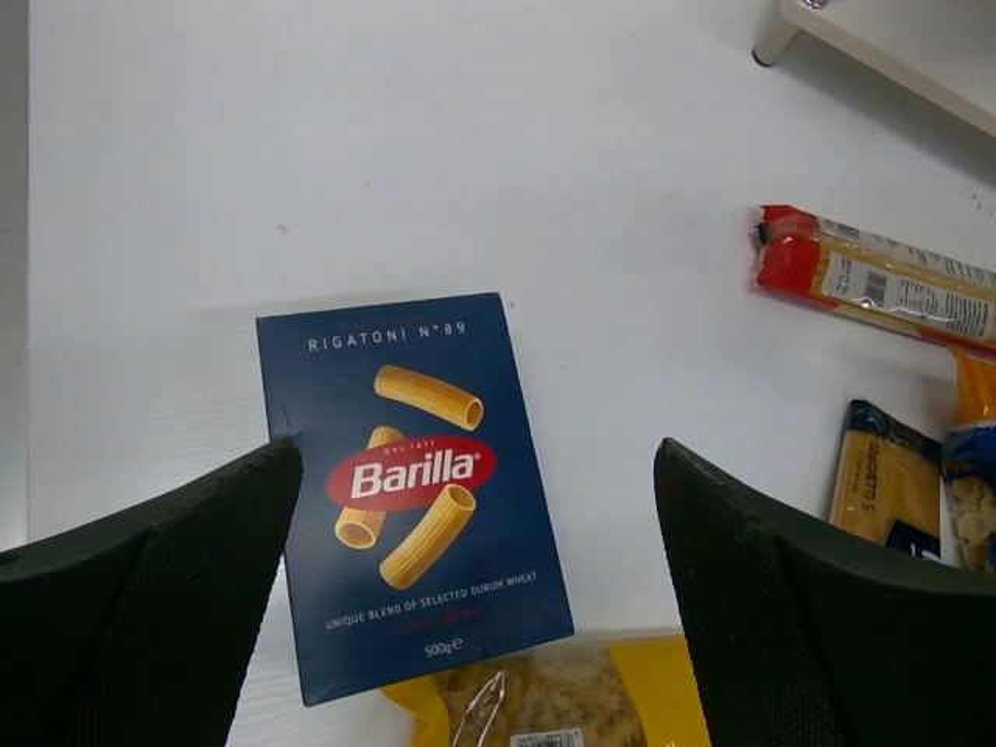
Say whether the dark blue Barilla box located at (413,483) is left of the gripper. Yes.
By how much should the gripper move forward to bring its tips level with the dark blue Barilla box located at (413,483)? 3.0 inches.
